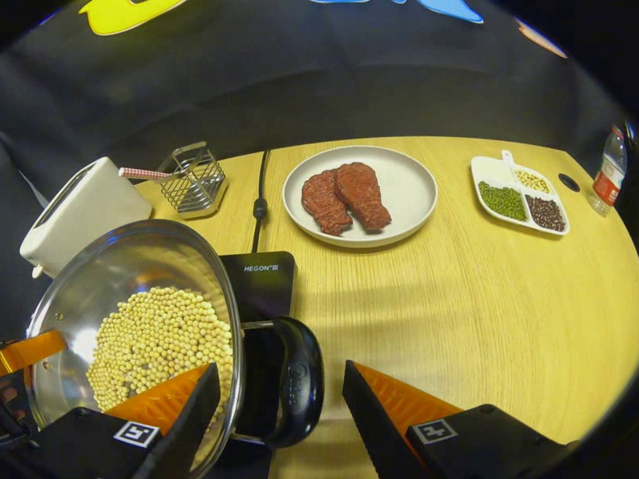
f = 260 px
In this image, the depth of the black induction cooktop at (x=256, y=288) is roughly 21.6 centimetres.
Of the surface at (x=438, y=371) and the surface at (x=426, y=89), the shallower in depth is the surface at (x=438, y=371).
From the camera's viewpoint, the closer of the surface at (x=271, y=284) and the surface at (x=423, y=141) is the surface at (x=271, y=284).
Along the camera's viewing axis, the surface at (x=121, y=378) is 15.2 centimetres out.
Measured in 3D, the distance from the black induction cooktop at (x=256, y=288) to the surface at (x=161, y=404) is 14.5 centimetres.
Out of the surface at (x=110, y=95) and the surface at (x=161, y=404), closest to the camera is the surface at (x=161, y=404).
